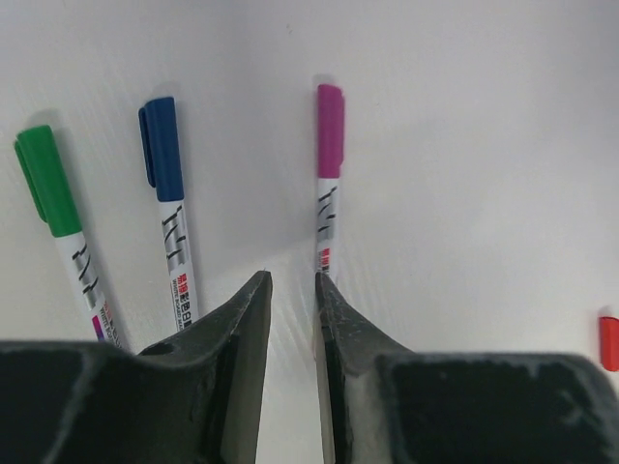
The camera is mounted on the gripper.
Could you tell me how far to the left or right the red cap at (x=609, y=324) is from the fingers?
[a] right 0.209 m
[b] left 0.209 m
a
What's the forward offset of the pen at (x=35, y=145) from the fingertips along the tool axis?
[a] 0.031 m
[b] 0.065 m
a
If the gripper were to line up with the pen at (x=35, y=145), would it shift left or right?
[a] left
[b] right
a
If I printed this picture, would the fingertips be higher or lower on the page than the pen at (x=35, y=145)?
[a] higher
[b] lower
b
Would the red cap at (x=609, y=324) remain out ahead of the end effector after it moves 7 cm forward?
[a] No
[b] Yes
a
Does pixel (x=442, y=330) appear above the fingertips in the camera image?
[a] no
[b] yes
a
